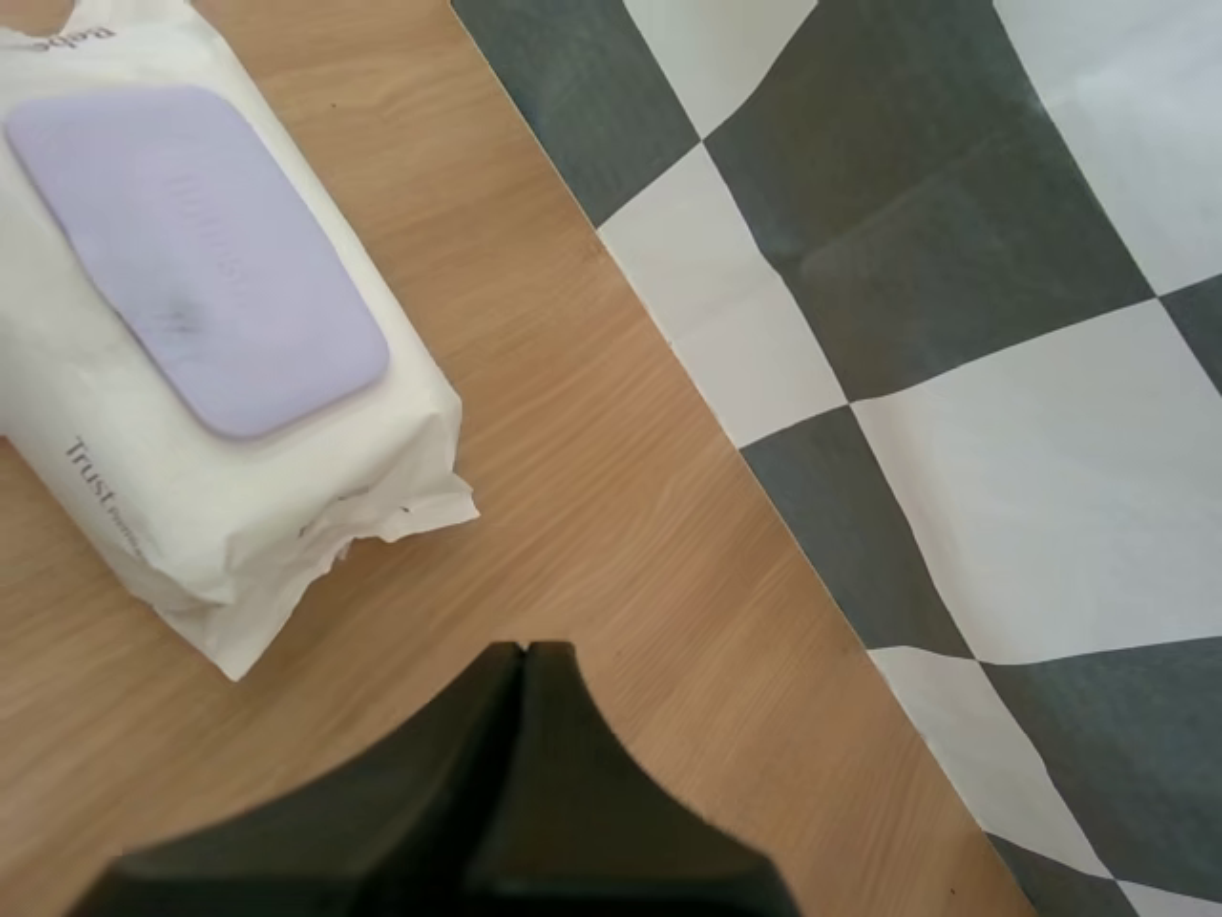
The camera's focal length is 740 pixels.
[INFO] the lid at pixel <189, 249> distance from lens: 21 cm.
